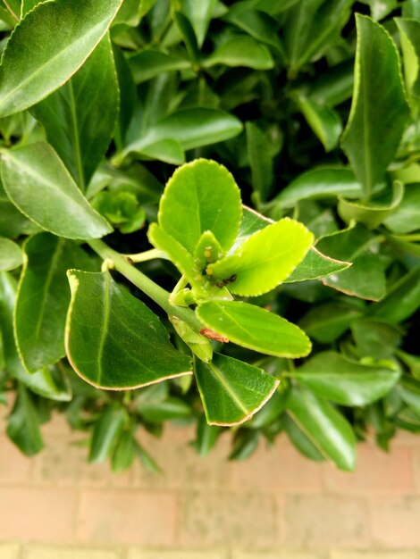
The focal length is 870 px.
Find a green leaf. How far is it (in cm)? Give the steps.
Location: (374, 105)
Edge pixels: (367, 198), (376, 23)
Apparent size = √((376 − 367)² + (198 − 23)²) = 175 px
True size ≈ 6.5 cm
Distance from the camera = focal length × true size ÷ apparent size = 870 × 6.5 ÷ 175 = 32.3 cm
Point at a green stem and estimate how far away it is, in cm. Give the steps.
Location: (146, 284)
Edge pixels: (89, 240), (199, 329)
Apparent size = √((199 − 89)² + (329 − 240)²) = 141 px
True size ≈ 4.6 cm
Distance from the camera = focal length × true size ÷ apparent size = 870 × 4.6 ÷ 141 = 28.4 cm
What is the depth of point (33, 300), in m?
0.314
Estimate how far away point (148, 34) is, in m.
0.370
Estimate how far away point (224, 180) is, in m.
0.248
